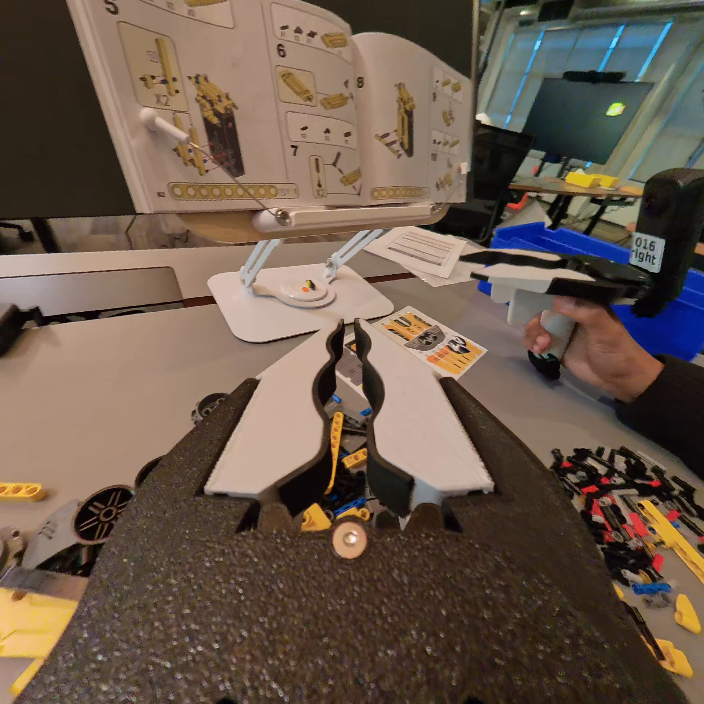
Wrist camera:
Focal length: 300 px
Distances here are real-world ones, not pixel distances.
The Euclidean distance from point (102, 462) to point (245, 483) measures 205 millimetres.
The Euclidean distance from point (207, 52) to point (570, 270) measures 344 millimetres.
The Euclidean distance from point (494, 335) to point (659, 36) measures 7658 millimetres.
Point (570, 270) is at a depth of 297 millimetres.
Looking through the camera, point (245, 483) is about 65 millimetres away.
